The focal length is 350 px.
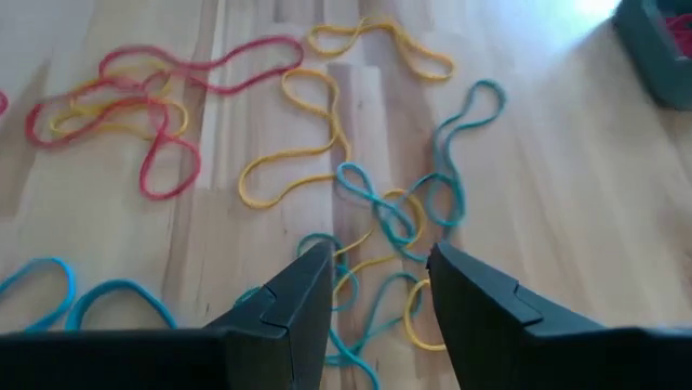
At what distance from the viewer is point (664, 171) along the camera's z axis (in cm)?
29.9

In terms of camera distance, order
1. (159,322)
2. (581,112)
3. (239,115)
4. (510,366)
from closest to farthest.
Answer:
(510,366) → (159,322) → (239,115) → (581,112)

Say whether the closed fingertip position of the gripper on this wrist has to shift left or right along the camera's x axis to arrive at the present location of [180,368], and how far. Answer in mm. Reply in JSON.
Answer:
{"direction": "left", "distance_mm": 28}

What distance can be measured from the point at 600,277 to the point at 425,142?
157 millimetres

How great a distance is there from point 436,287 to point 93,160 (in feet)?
0.736

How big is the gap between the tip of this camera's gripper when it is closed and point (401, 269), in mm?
119

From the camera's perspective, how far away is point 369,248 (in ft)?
0.738

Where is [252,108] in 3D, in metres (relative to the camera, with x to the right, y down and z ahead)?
(-0.072, -0.062, 0.252)

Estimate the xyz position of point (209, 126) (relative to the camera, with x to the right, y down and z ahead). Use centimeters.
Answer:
(-9.9, -4.7, 24.0)

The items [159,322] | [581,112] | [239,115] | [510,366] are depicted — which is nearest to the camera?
[510,366]

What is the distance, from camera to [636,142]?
308mm

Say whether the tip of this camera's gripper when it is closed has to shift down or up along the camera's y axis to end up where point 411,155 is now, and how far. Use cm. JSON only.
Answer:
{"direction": "up", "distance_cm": 4.8}

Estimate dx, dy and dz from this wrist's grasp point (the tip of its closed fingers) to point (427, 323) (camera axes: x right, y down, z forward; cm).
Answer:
(3.5, 6.0, 10.3)

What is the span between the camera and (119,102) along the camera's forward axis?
23.1 cm

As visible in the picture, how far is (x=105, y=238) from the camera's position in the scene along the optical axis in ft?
0.653

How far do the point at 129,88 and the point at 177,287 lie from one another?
14.4cm

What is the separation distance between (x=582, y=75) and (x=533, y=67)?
52mm

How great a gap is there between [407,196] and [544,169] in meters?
0.121

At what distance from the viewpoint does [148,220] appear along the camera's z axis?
8.17 inches

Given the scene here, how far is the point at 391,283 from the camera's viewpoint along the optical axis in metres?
0.219

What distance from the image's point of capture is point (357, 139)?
0.844 ft

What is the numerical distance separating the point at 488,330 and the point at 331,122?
0.210 metres

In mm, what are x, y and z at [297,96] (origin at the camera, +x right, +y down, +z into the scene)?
(-41, -73, 263)

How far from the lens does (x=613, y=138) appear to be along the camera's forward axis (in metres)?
0.305

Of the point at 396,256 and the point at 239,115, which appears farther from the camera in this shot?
the point at 239,115

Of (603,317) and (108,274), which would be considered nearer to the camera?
(108,274)
